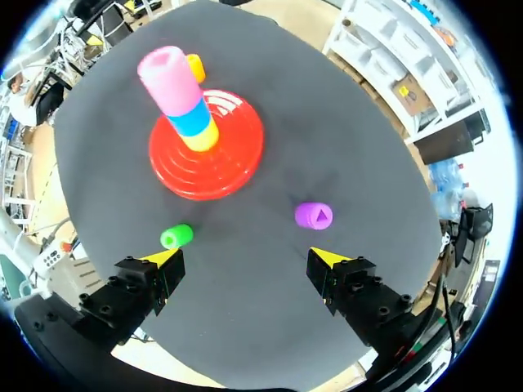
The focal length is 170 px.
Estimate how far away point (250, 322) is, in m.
0.216
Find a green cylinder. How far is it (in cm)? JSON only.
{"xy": [175, 237], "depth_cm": 18.0}
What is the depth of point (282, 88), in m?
0.261
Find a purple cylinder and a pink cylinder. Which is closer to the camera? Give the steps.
Purple cylinder: pixel (311, 216), depth ≈ 18.9 cm
Pink cylinder: pixel (166, 75), depth ≈ 8.7 cm
Comparison: 8.7 < 18.9
Answer: pink cylinder
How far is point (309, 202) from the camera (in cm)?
22.3
